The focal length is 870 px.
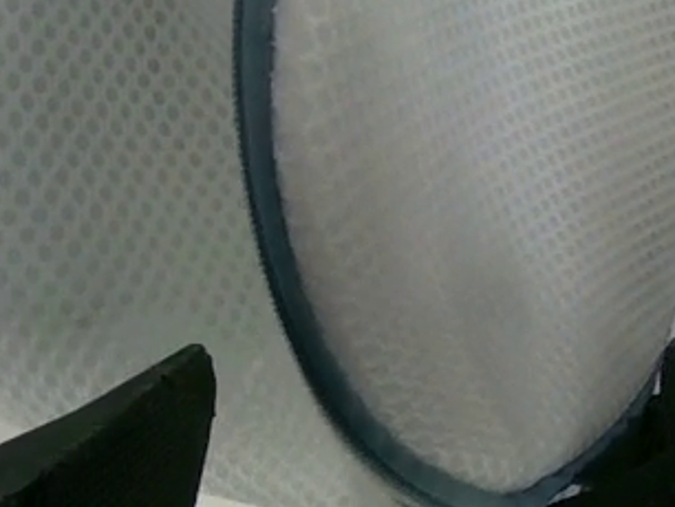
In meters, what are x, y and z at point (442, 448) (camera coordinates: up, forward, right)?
(-0.035, 0.155, 0.019)

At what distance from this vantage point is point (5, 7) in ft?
0.518

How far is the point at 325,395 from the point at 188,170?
60mm

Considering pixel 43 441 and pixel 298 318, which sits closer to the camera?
pixel 43 441

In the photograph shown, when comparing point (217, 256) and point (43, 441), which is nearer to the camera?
point (43, 441)

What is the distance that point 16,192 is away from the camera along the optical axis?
0.162 meters

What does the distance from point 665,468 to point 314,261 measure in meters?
0.081

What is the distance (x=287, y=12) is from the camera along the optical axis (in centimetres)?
12.2

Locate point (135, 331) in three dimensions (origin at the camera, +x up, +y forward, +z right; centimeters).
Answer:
(-1.5, 17.3, -3.9)

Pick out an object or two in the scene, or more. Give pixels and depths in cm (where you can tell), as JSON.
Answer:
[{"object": "grey-blue zipper", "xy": [272, 228], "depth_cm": 12.6}, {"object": "bag", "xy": [470, 95]}]

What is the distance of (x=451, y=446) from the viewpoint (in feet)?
0.515

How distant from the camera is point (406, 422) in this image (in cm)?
14.8

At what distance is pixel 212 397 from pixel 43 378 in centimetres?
3.7

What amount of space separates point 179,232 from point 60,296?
2.5cm

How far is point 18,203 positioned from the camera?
6.38 inches

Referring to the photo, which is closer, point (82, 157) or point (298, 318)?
point (298, 318)

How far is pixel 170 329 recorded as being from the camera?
0.571 ft

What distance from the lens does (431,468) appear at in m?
0.151
